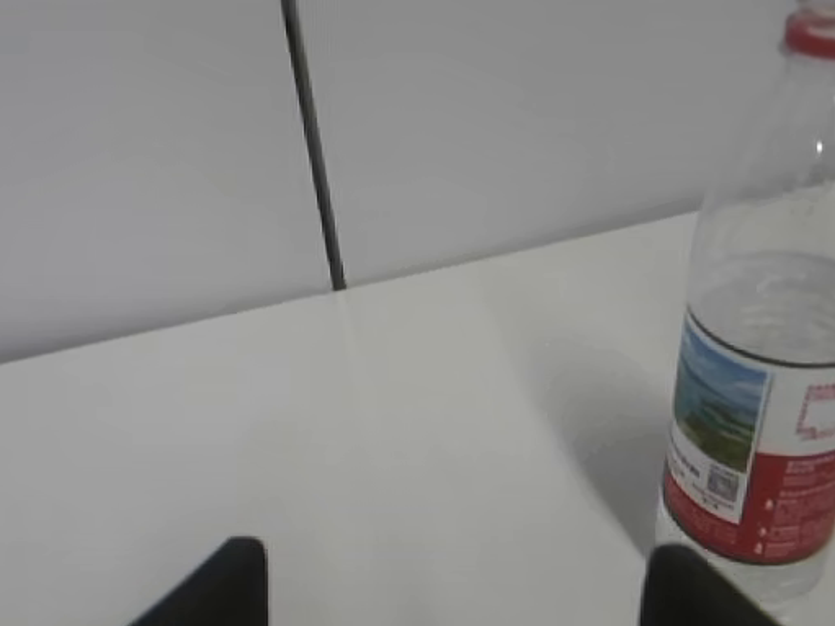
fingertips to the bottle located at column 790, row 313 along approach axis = 11.4 cm
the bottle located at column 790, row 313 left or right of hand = right
